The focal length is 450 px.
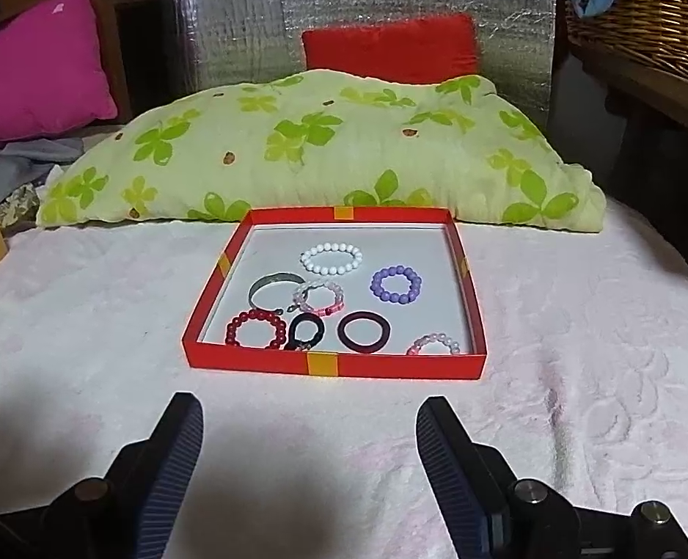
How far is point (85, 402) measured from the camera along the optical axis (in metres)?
0.353

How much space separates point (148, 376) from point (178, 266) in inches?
7.43

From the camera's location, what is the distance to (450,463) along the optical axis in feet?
0.297

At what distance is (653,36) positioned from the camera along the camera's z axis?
0.520 meters

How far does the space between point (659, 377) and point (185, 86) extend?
4.094 ft

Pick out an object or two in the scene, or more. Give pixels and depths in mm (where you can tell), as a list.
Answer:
- bracelets [332, 257]
- red tray [334, 362]: 369 mm
- green floral pillow [320, 149]: 597 mm

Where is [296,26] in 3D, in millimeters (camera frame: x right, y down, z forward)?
(-108, -638, 1007)

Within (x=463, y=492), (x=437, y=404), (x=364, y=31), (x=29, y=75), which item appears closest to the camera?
(x=463, y=492)

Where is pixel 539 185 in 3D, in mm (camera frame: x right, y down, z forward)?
(267, -127, 563)

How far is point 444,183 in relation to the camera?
0.575 meters

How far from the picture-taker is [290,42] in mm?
1034

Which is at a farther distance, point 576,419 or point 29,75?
point 29,75

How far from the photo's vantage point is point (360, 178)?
0.584m

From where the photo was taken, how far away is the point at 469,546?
0.241 ft

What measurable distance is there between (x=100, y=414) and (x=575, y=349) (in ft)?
1.474

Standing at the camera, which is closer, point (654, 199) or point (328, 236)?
point (328, 236)

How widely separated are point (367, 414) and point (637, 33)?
2.351 ft

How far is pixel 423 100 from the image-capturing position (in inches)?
30.90
